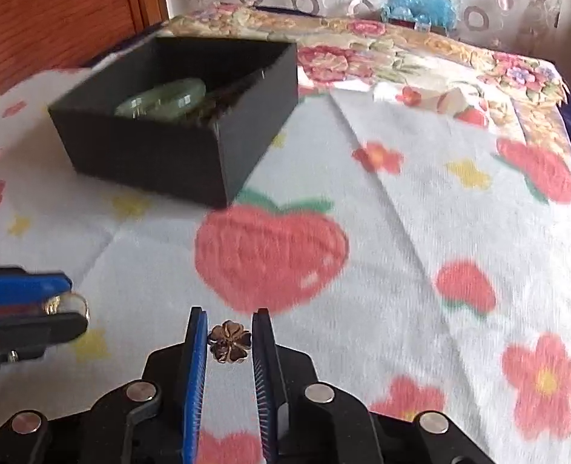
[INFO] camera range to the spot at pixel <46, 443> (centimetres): 5.6
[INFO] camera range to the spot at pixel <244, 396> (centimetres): 13.9
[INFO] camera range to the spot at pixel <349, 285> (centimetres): 17.5
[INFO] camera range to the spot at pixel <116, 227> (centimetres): 19.9
